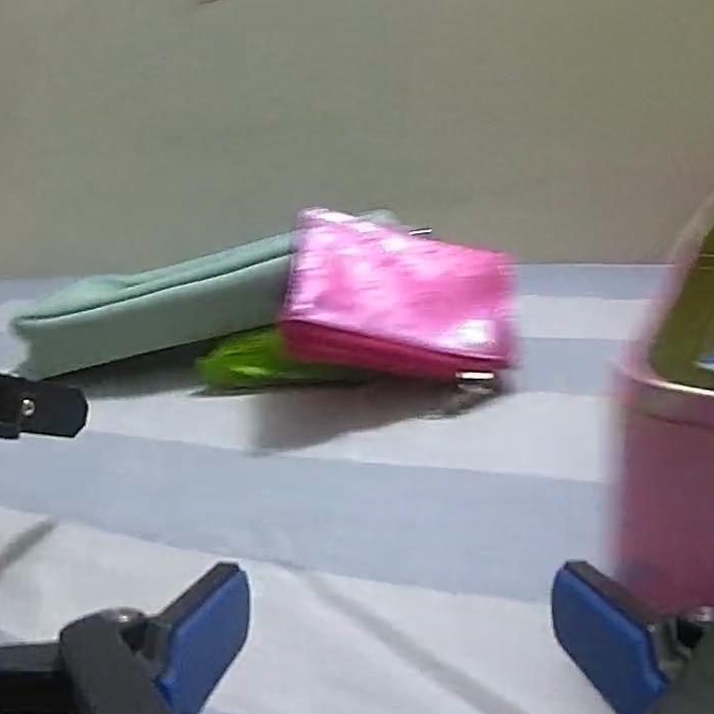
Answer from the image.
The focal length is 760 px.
If a crop box centered on the bright green packet at x=253, y=358 were slid until it was centered on the pink pouch, would it slide left or right? Right
From the camera's perspective, is 'to the right of the pink pouch' a wrong description of where the bright green packet at x=253, y=358 is? Yes
